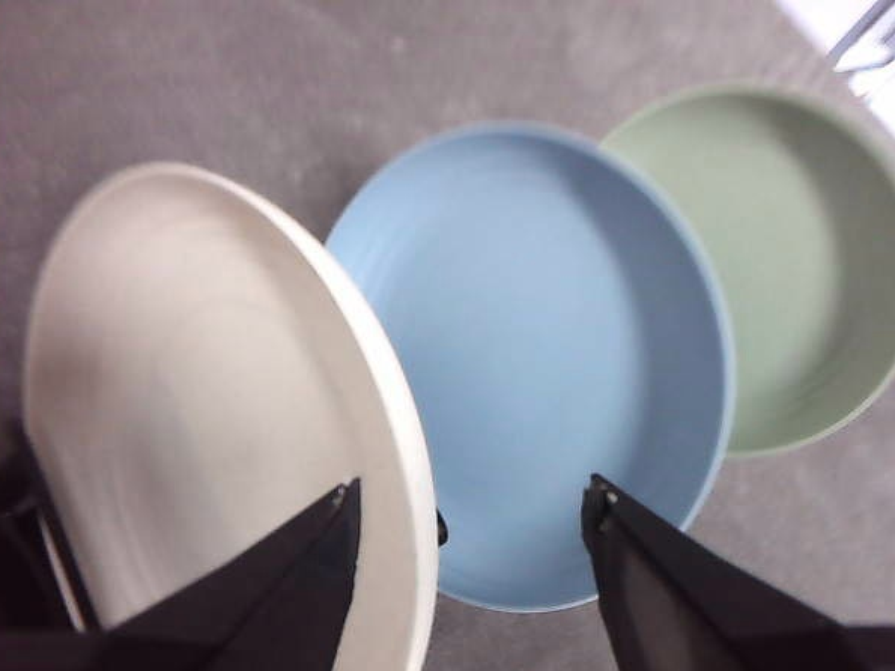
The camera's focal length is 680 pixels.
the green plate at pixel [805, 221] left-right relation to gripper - Right
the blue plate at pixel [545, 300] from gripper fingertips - 16.5 cm
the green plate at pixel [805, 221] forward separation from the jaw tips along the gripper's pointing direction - 24.0 cm
